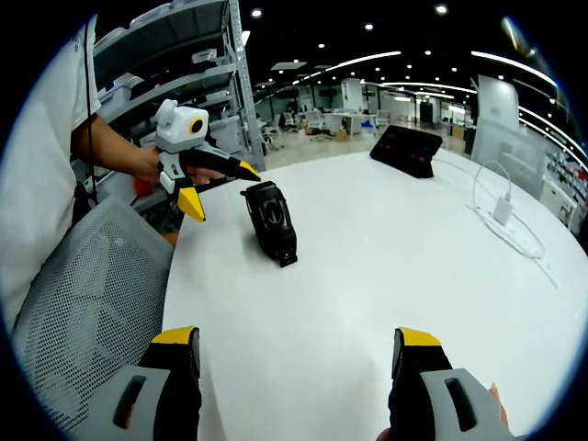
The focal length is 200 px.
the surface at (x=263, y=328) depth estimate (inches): 6.8
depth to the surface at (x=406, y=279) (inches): 7.6
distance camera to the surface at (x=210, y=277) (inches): 9.4
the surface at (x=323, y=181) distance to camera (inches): 17.1
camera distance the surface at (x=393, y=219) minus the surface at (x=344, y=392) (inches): 6.8
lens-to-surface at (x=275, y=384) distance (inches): 5.0
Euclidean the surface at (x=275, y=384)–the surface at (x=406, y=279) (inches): 6.9
